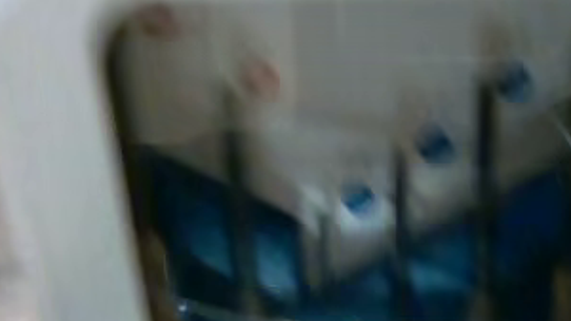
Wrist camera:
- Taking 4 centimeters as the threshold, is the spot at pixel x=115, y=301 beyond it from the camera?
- yes
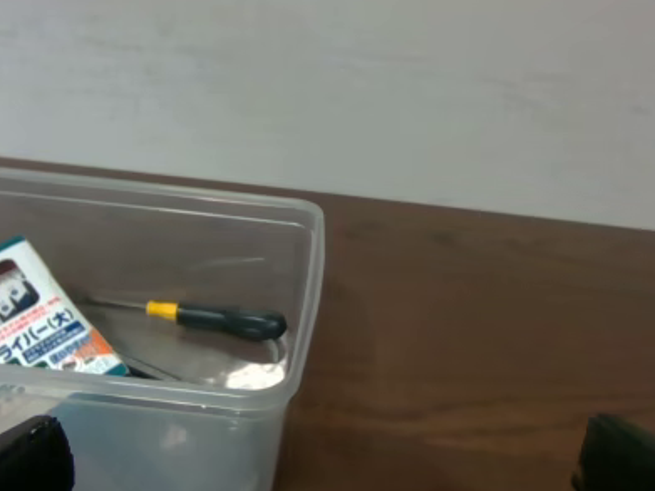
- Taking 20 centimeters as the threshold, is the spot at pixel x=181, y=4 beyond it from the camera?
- yes
